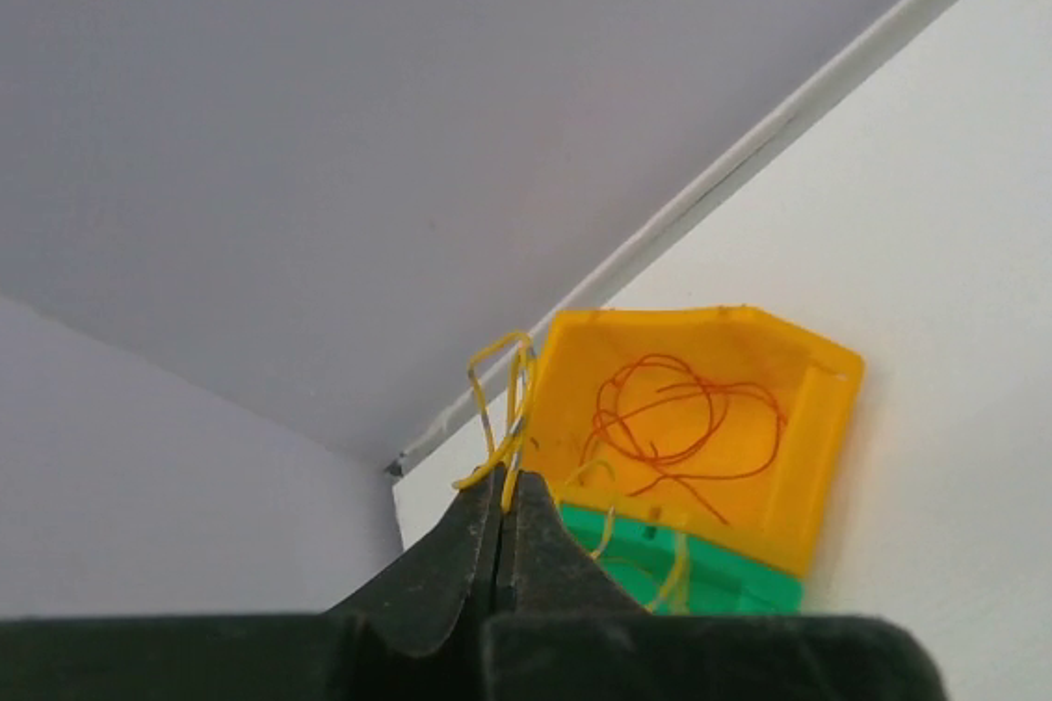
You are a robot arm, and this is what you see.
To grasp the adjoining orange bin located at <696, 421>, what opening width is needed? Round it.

I'd estimate 12 centimeters.

